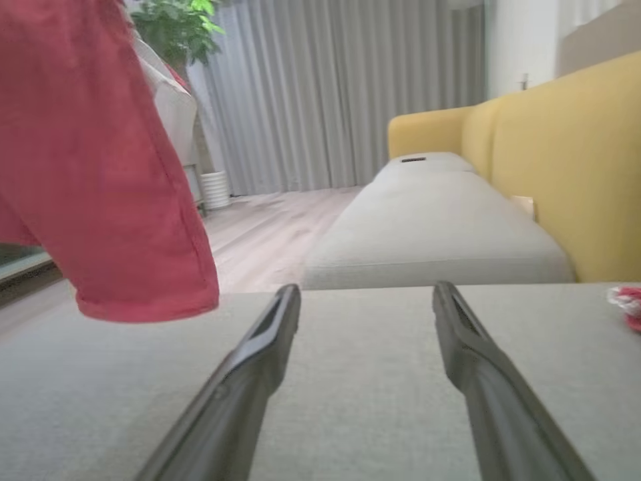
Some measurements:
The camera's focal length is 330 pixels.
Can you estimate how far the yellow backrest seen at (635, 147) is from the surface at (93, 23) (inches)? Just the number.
25.7
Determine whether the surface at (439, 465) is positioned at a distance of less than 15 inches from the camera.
Yes.
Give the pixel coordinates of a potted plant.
(177, 23)
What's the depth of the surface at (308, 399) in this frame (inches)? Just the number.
10.4
